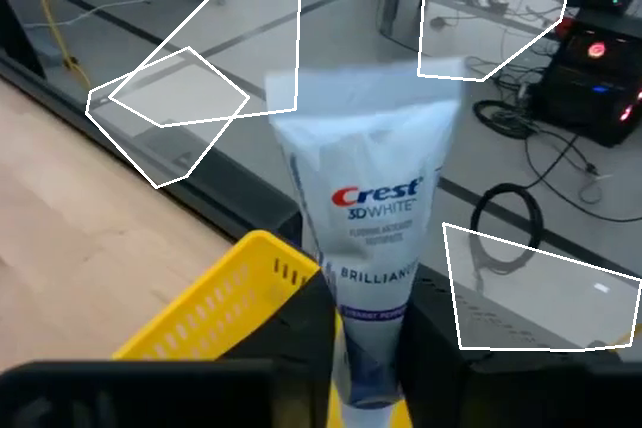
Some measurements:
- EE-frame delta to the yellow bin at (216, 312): 7.0 cm left; 7.3 cm down; 9.0 cm forward
